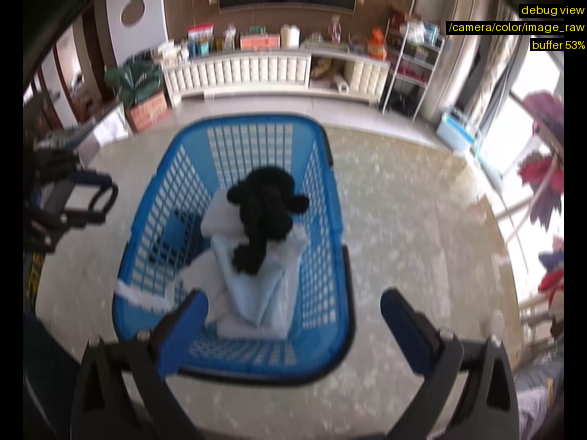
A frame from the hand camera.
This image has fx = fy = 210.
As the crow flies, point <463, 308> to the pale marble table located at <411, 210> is 20 centimetres.
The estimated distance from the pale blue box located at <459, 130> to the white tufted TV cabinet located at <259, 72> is 159 centimetres.
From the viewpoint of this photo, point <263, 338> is 19 centimetres away.
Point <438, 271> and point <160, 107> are 185 centimetres apart.
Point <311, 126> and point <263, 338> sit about 24 centimetres from each other.
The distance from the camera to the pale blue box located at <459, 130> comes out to 111 centimetres.
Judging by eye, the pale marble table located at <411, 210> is 33 centimetres from the camera.
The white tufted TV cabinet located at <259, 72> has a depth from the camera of 115 centimetres.
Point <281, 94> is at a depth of 134 centimetres.
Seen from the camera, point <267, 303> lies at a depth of 19 centimetres.
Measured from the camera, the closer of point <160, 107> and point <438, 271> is point <438, 271>.
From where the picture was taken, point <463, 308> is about 24 centimetres away.
